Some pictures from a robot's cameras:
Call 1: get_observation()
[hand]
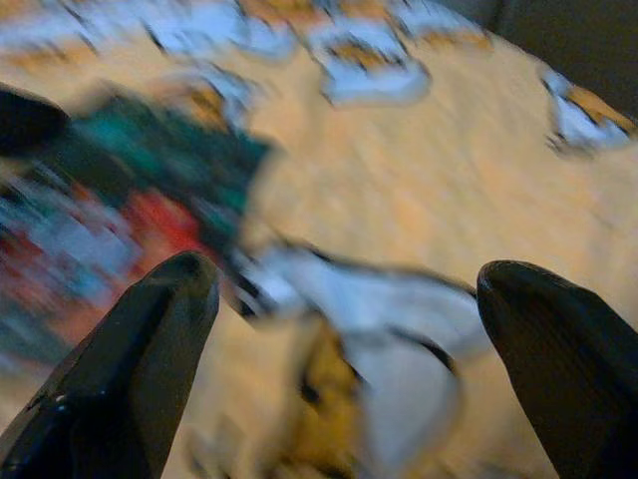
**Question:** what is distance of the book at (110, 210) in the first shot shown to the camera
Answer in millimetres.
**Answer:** 225

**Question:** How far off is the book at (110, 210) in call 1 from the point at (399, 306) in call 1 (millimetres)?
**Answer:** 175

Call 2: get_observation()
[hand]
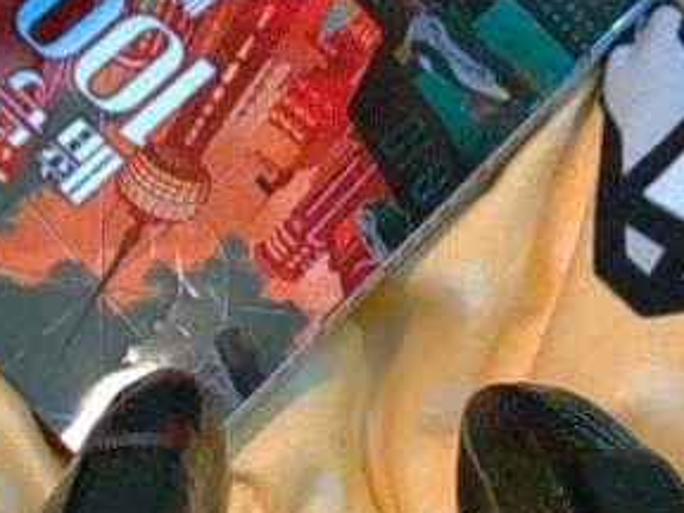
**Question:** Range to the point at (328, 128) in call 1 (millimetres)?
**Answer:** 323

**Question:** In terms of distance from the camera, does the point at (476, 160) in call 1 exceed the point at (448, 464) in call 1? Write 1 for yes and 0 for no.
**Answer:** 1

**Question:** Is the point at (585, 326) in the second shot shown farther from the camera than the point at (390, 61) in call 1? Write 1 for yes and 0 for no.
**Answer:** 0

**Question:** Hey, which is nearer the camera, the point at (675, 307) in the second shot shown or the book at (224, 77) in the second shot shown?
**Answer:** point at (675, 307) in the second shot shown

